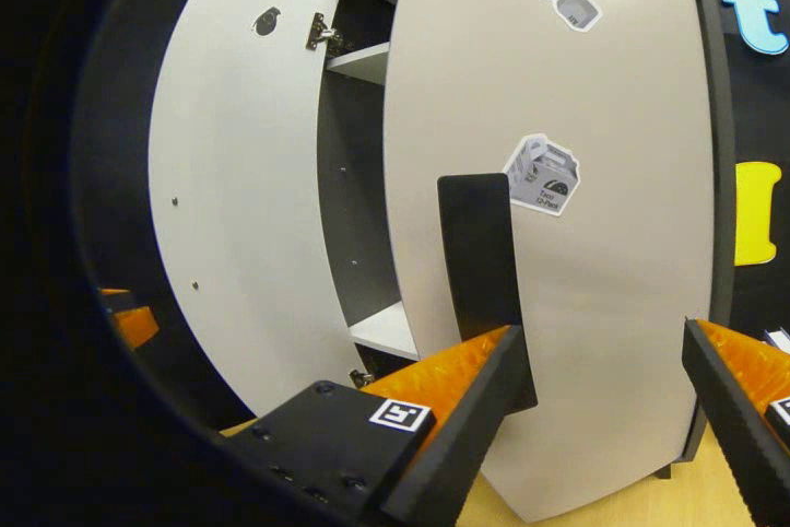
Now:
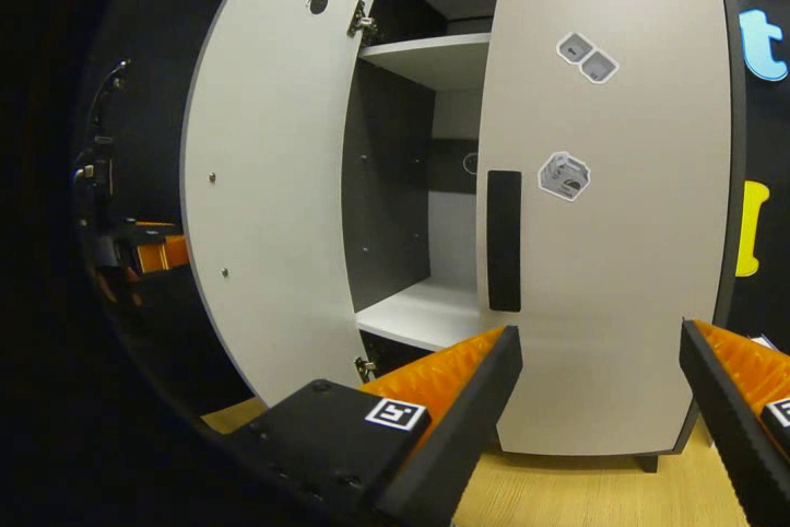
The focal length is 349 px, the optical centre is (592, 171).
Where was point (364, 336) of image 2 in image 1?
[360, 349]
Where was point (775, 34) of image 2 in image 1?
[770, 6]
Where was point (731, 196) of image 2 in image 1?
[718, 178]
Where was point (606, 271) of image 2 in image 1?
[579, 278]
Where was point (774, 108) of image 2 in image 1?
[777, 83]
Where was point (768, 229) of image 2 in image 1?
[783, 211]
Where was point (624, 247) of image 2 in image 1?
[596, 250]
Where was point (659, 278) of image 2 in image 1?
[641, 283]
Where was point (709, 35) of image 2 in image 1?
[676, 0]
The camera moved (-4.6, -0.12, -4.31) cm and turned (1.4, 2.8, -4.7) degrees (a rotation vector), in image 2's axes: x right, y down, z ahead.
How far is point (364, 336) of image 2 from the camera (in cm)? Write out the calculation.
Match in image 1: (360, 349)
Lens distortion: too large to triangulate
Estimated depth ≈ 41.7 cm
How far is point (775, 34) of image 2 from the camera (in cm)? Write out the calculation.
Match in image 1: (770, 6)
Lens distortion: too large to triangulate
Estimated depth ≈ 101.7 cm
